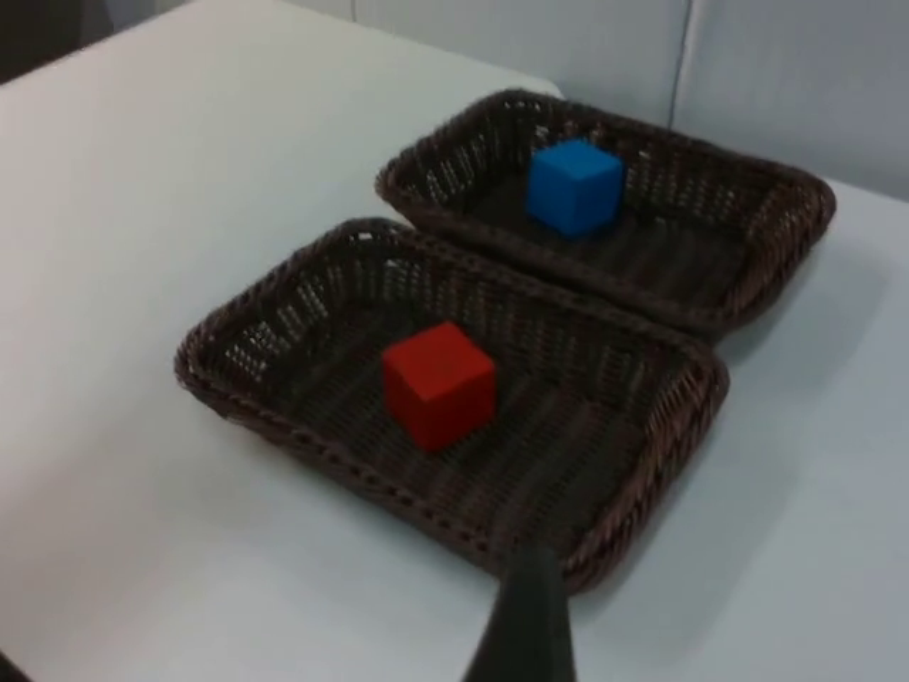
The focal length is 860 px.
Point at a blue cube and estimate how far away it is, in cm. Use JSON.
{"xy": [575, 183], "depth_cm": 62.0}
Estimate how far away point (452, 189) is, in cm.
68.2
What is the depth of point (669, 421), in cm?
48.7
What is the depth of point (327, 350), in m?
0.58
